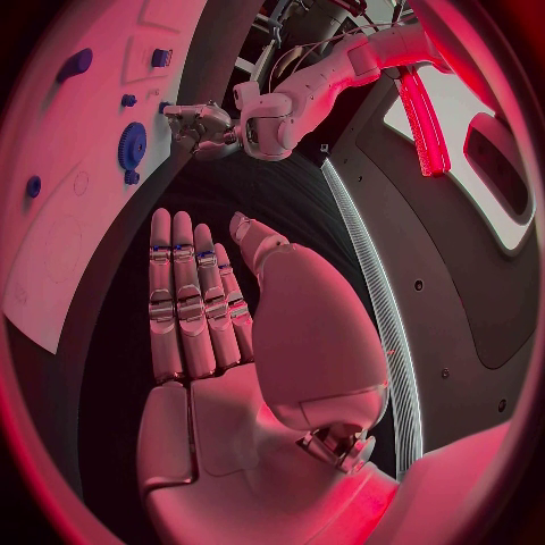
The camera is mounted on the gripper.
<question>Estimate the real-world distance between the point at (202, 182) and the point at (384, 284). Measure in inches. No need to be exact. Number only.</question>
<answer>62</answer>
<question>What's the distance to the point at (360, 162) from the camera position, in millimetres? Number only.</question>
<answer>1735</answer>
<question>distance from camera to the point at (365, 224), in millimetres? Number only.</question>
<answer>1531</answer>
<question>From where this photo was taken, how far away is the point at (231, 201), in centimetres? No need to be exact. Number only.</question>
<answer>80</answer>
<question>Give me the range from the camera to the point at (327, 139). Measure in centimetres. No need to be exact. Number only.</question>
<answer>236</answer>
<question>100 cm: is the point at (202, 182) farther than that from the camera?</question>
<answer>No</answer>
